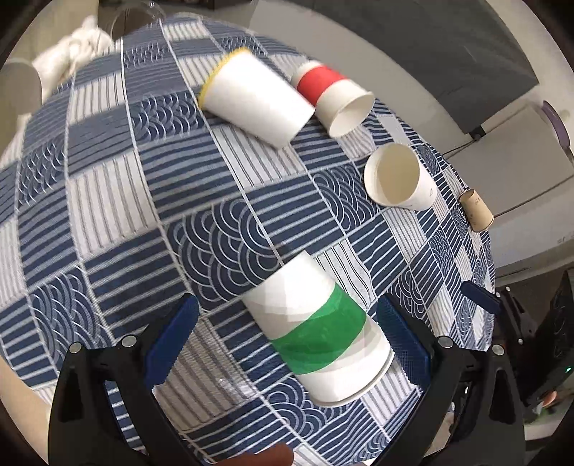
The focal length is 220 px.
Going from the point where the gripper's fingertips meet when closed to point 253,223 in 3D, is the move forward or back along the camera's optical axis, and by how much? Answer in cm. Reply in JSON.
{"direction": "forward", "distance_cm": 4.8}

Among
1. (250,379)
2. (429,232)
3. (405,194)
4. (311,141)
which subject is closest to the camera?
(250,379)

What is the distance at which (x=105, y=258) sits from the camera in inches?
4.75

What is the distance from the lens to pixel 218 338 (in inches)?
5.55

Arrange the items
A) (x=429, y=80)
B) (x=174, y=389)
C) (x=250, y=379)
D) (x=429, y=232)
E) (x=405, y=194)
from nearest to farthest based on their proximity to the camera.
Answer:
(x=174, y=389) → (x=250, y=379) → (x=405, y=194) → (x=429, y=232) → (x=429, y=80)

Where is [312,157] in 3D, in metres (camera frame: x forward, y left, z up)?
(0.230, -0.029, 0.082)

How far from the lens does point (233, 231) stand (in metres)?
0.170

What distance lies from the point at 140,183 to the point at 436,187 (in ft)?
1.077

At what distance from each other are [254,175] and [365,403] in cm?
25.5

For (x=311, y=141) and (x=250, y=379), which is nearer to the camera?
(x=250, y=379)

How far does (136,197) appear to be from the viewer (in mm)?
143

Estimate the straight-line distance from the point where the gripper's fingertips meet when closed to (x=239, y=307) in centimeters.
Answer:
4.6

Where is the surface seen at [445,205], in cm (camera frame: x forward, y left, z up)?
(35.3, -31.5, 5.6)

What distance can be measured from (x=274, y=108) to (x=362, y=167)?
0.147 metres

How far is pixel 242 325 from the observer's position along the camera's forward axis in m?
0.151

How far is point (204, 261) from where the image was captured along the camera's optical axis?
0.154m

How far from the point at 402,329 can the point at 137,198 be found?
0.192 m

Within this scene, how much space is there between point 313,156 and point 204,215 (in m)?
0.134

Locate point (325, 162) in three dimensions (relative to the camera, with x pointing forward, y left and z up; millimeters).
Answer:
(235, -44, 79)

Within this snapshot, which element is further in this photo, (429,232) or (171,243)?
(429,232)

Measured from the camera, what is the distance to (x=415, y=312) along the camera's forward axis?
232 millimetres

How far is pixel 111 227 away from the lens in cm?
12.9

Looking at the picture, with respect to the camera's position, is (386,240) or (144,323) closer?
(144,323)

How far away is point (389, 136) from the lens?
32.8 centimetres

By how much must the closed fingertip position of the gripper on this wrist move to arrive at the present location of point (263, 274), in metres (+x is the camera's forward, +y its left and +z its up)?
(0.039, 0.017, 0.003)

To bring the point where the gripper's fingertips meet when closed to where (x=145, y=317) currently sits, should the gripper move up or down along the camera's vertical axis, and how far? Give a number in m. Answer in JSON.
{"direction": "down", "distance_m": 0.024}

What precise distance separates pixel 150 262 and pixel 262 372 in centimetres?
11.7
